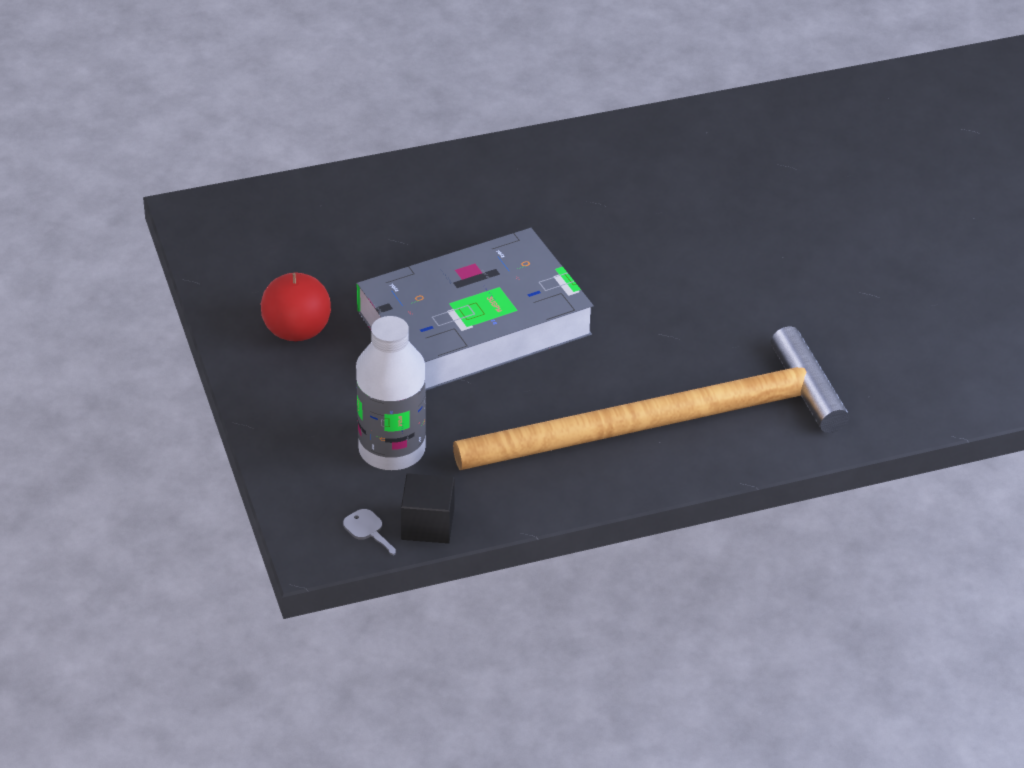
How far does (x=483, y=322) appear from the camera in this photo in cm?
221.5

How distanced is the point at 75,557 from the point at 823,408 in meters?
1.31

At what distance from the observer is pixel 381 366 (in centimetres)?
206.2

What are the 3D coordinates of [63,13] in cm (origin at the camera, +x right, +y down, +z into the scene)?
(-70.7, -58.4, 401.2)

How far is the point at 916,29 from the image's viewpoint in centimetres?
402.8

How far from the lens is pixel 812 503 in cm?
326.5

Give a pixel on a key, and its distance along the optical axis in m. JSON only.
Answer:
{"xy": [366, 527], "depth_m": 2.078}

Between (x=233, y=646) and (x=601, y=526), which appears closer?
(x=601, y=526)

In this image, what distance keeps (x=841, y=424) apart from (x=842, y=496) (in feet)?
3.68

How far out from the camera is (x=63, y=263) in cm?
357.6

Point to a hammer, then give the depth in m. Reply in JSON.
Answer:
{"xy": [671, 409], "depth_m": 2.159}

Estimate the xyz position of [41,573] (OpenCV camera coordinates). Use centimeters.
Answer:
(-58.3, 23.5, 315.1)

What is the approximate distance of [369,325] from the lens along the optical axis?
7.412ft

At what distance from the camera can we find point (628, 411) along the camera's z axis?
7.058 feet

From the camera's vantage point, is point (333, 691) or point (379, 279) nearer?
point (379, 279)

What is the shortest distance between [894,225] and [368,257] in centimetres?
49.2

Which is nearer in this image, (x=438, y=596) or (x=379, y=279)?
(x=379, y=279)

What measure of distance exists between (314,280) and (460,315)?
13.1 centimetres

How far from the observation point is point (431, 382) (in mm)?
2200
